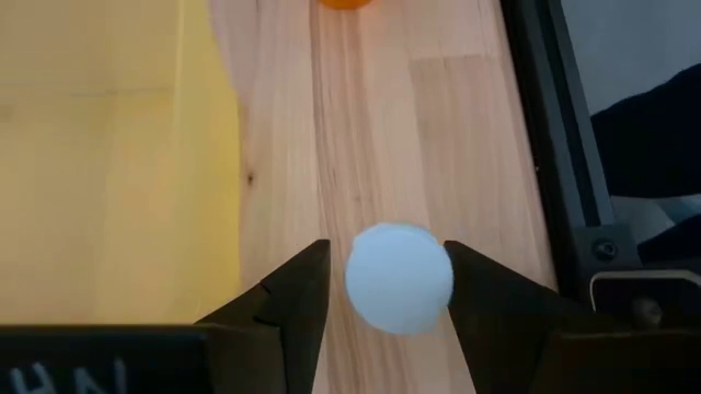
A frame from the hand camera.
Operator: To slide the yellow bin at [121, 132] away from the centre of the photo, which side of it should you push on, left or right?
Robot: right
Operator: With x increasing rightward, is the step dx from the yellow bin at [121, 132] to the image centre positive?
Robot: yes
